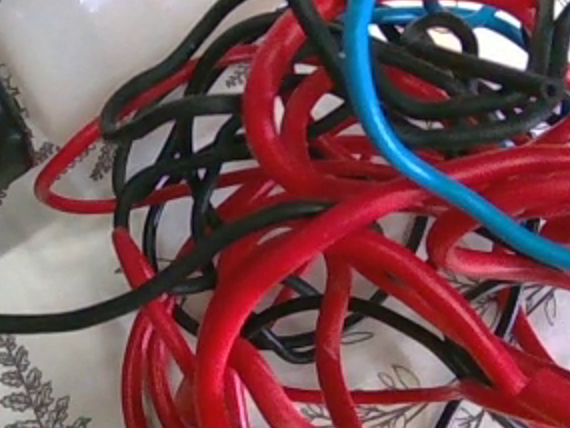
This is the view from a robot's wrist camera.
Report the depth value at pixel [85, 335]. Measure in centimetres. around 10.6 cm
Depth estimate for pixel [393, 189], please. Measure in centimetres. around 7.5 cm
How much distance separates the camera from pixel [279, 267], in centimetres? around 7.4 cm
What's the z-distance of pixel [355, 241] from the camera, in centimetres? around 7.7 cm
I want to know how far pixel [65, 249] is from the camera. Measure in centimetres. around 10.9 cm
